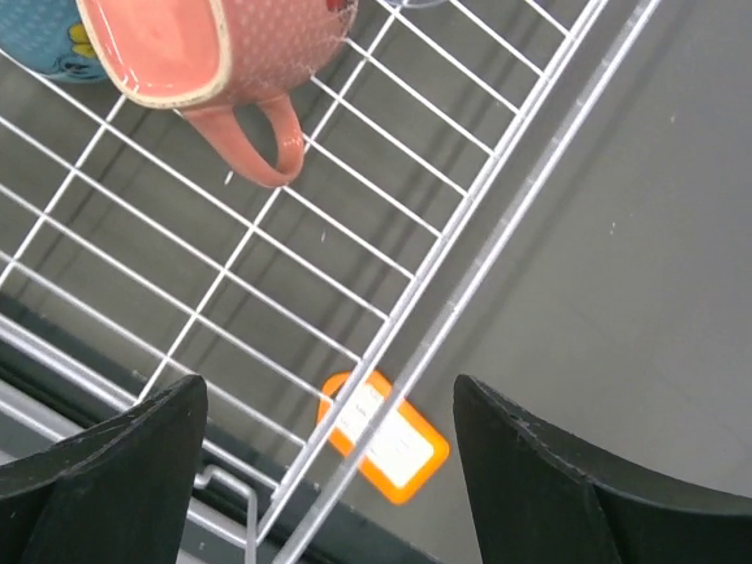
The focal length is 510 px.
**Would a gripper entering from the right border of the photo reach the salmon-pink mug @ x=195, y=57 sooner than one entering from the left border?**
No

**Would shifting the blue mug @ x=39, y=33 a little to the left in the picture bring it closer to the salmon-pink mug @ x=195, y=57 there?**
No

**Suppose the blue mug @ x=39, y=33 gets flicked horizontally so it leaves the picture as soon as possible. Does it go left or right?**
Left

